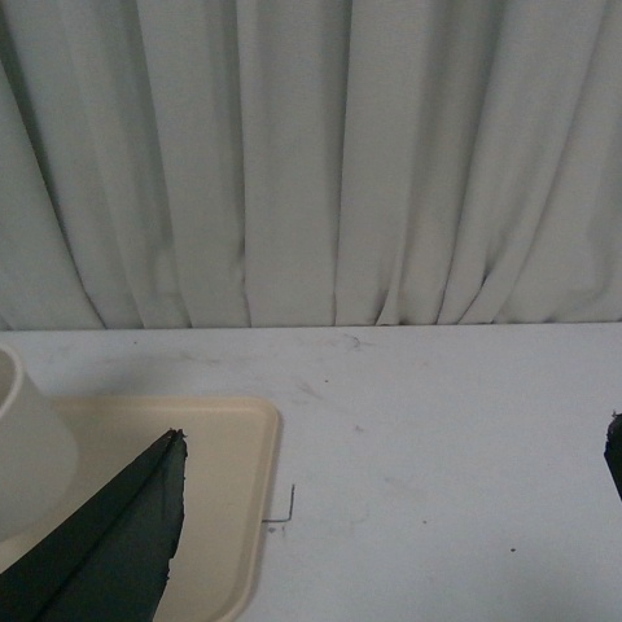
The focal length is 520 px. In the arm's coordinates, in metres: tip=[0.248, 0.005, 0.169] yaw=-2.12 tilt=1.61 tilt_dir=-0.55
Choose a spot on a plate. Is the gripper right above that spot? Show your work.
Plate: pixel (224, 493)
Where the gripper would land: below the image
Offset right in the image ≈ -0.098 m
Offset up in the image ≈ 0.218 m
Image right, in the arm's axes = (cos(yaw), sin(yaw)) = (cos(-2.12), sin(-2.12)) = (-0.522, -0.853)
Image up, in the arm's axes = (-sin(yaw), cos(yaw)) = (0.853, -0.522)
Move = offset right * image right + offset up * image up = -0.098 * (-0.522, -0.853) + 0.218 * (0.853, -0.522) = (0.237, -0.030) m
Target = tip + move = (0.248, 0.005) + (0.237, -0.030) = (0.485, -0.025) m
Distance to move = sqrt(0.237^2 + (-0.030)^2) = 0.239 m
Lined up (within 0.02 m)? 0.239 >= 0.02, so no
